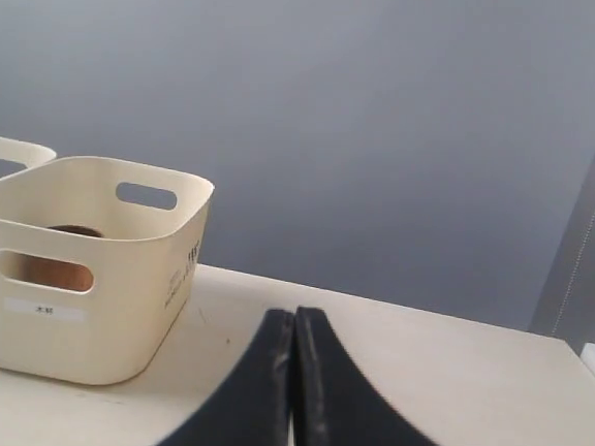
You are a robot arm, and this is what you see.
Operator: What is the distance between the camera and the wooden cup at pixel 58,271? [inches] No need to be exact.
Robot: About 20 inches.
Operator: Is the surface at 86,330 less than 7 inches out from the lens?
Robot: No.
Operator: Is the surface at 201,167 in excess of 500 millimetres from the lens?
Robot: Yes.
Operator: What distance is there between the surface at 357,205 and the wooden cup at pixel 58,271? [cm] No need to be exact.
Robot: About 60 centimetres.
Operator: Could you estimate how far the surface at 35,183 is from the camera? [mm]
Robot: About 524 millimetres.
